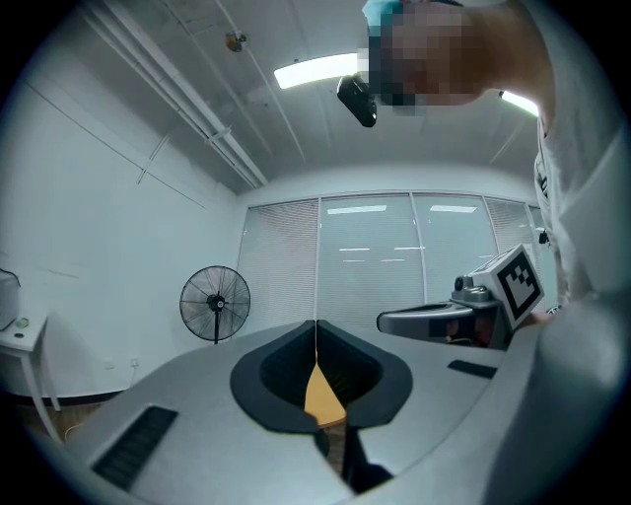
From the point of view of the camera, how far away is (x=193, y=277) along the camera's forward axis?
4.270ft

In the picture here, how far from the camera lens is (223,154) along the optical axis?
153.2 centimetres

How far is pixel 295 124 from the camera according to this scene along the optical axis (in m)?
1.944

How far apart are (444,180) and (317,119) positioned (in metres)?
2.050

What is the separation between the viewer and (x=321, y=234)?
1.767 m

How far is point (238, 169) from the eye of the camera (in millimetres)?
1817

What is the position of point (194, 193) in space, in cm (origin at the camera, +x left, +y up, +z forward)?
(155.6, 73.9, 154.2)

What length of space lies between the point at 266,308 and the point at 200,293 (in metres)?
0.772

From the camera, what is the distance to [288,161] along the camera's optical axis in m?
2.248

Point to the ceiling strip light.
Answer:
(315, 71)

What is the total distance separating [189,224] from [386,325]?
7.089ft

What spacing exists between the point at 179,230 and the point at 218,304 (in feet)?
3.212

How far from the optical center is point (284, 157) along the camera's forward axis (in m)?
2.295

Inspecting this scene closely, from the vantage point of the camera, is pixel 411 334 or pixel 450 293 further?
pixel 450 293

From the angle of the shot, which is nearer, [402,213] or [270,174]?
[402,213]

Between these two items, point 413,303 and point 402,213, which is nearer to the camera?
point 413,303

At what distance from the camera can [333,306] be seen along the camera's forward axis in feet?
4.983

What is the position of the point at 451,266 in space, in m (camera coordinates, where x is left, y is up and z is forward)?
(-1.508, -0.176, 1.320)
